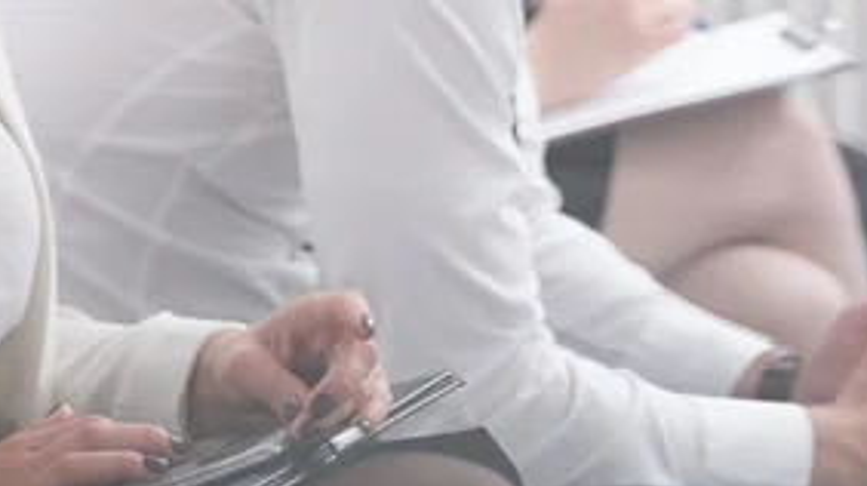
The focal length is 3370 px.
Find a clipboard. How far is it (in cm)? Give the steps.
Position in the image: (708, 72)
Edge pixels: (539, 124), (837, 29)
Size in the image = sqrt((837 - 539)^2 + (124 - 29)^2) = 313 px
Actual size: about 25.0 cm
Distance = focal length * actual size / size in the image = 3370 * 25.0 / 313 = 269.2 cm
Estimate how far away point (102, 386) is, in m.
2.479
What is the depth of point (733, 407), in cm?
270.3
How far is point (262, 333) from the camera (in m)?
2.502
